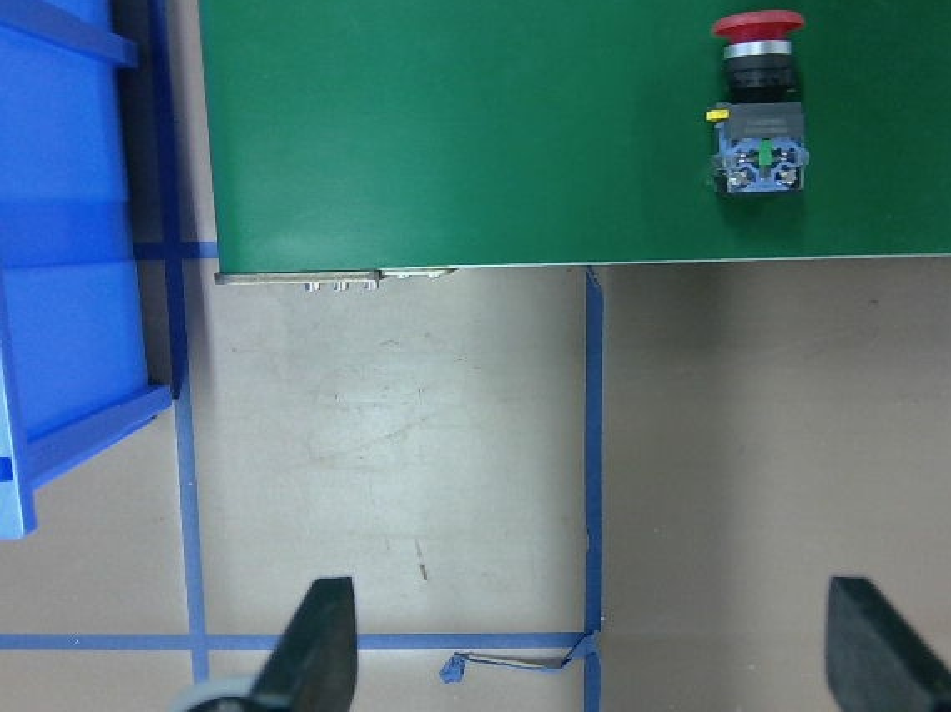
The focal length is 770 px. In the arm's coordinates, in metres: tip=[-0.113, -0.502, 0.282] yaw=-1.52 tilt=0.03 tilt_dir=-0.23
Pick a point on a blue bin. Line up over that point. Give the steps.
Blue bin: pixel (75, 391)
Where the gripper would land: (559, 372)
Gap right in the image ≈ -0.236 m
Gap up in the image ≈ 0.007 m, ignoring height (the point only appears below the landing spot because of the viewpoint)
Image right, in the arm's axes = (cos(yaw), sin(yaw)) = (cos(-1.52), sin(-1.52)) = (0.051, -0.999)
Image up, in the arm's axes = (-sin(yaw), cos(yaw)) = (0.999, 0.051)
Move = gap right × image right + gap up × image up = -0.236 × (0.051, -0.999) + 0.007 × (0.999, 0.051) = (-0.005, 0.236) m
New position = tip + move = (-0.113, -0.502) + (-0.005, 0.236) = (-0.118, -0.266) m
Distance to move = √((-0.005)² + 0.236²) = 0.236 m
Lined up before moving (within 0.02 m)? 0.236 ≥ 0.02, so no
